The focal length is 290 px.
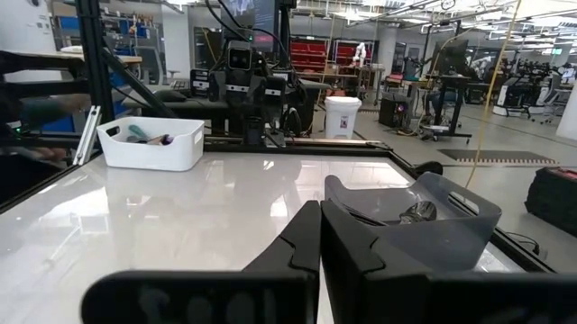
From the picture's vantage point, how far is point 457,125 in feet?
13.329

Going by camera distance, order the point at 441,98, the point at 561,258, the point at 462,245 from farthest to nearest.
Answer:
the point at 441,98 → the point at 561,258 → the point at 462,245

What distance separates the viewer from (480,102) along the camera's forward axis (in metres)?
4.438

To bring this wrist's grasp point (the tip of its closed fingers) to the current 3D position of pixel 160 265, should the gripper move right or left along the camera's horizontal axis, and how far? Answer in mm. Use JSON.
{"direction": "left", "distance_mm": 162}

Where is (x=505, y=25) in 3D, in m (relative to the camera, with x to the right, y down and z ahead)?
(2.797, -1.825, 3.791)

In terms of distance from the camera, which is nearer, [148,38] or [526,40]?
[148,38]

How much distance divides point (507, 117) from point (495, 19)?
1777 mm

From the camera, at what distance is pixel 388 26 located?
3961mm

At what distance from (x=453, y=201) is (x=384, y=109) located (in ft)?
13.368

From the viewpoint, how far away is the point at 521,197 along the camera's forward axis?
2.378 m

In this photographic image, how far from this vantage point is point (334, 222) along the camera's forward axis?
0.280 feet

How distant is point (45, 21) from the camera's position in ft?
10.239

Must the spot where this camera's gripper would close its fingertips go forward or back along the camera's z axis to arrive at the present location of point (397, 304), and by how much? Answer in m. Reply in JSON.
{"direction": "back", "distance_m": 0.064}

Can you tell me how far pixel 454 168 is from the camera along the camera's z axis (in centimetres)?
287.0

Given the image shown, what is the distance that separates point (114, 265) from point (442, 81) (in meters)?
4.221

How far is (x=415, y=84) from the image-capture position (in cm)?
397.5

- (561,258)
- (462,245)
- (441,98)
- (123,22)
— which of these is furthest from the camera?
(441,98)

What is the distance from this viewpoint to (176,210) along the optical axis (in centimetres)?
46.2

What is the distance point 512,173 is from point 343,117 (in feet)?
5.908

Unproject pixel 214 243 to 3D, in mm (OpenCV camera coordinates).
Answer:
(-102, 104, 388)

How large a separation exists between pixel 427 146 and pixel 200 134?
3441 mm

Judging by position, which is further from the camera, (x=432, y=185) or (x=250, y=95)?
(x=250, y=95)

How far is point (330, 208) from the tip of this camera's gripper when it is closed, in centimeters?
1.3

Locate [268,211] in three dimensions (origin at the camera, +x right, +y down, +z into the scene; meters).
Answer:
(-0.037, 0.075, 0.478)

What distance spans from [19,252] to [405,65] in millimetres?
4464

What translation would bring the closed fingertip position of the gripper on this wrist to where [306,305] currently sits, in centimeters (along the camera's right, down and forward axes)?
(-0.9, -0.1, -7.3)

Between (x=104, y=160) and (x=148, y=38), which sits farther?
(x=148, y=38)
